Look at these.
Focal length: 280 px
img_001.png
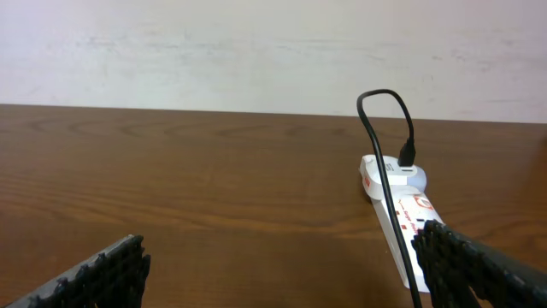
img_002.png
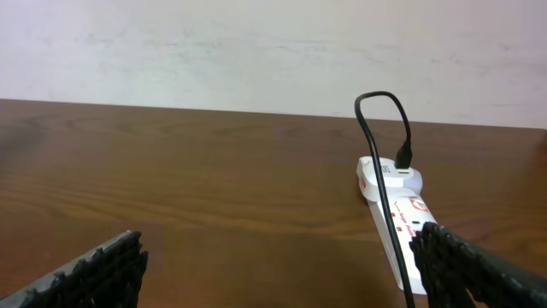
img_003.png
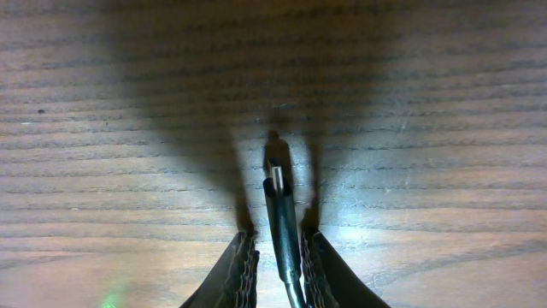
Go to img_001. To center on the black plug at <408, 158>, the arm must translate right.
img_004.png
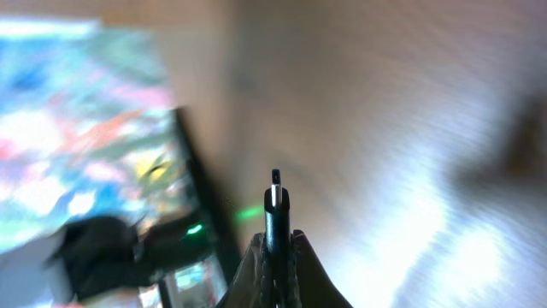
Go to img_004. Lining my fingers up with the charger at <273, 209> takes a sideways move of 1 millimeter right.
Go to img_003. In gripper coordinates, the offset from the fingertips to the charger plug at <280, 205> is 3 millimeters right, 24 millimeters up and 6 millimeters back.
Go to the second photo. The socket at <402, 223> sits 255 millimeters from the gripper's fingertips.
